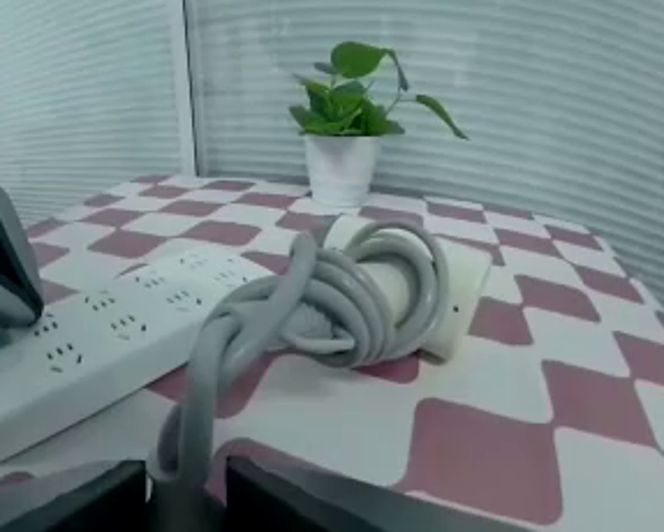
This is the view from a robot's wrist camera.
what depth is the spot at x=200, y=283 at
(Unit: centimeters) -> Somewhere near 23.0 cm.
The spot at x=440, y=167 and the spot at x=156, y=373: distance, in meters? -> About 0.569 m, straight-line.
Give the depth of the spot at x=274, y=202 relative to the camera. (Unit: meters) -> I'd estimate 0.499 m.
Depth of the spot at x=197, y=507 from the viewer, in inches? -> About 3.2 in from the camera.
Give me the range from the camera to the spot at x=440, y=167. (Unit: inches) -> Estimated at 24.2 in.
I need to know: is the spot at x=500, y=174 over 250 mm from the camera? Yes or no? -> yes
